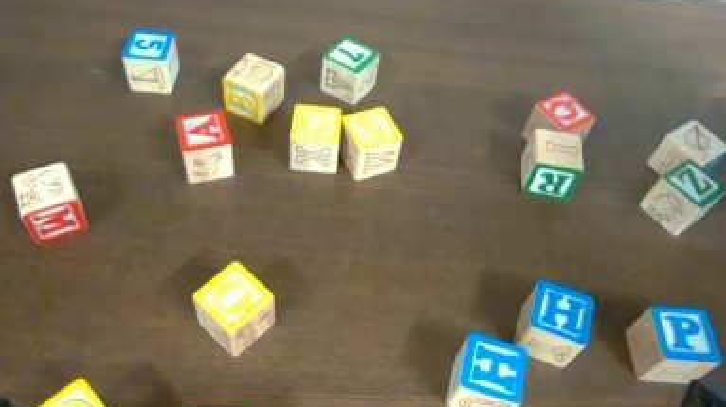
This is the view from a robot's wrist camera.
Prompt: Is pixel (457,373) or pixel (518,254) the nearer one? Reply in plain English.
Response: It's pixel (457,373).

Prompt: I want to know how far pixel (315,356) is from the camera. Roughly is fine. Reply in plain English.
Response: 33 centimetres, roughly.

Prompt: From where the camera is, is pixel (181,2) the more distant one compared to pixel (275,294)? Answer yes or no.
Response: Yes.

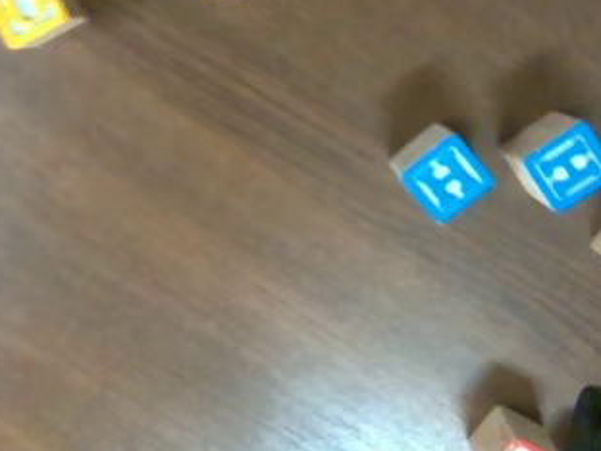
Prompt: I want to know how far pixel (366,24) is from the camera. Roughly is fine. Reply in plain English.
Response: 30 centimetres, roughly.

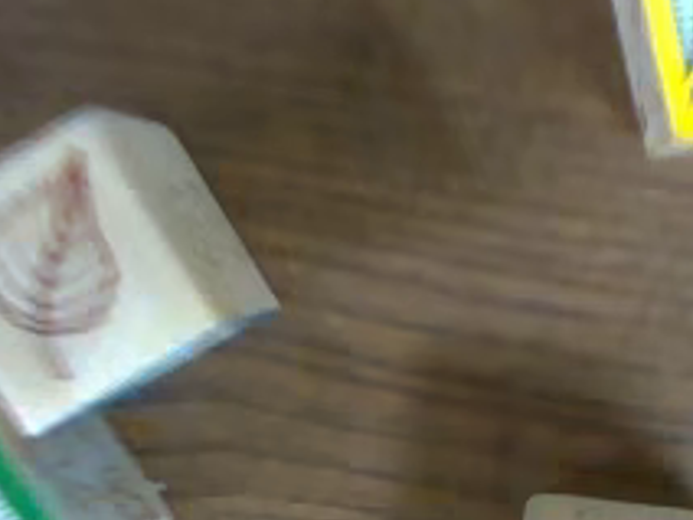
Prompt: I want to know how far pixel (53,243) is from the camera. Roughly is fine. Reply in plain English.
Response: 14 centimetres, roughly.

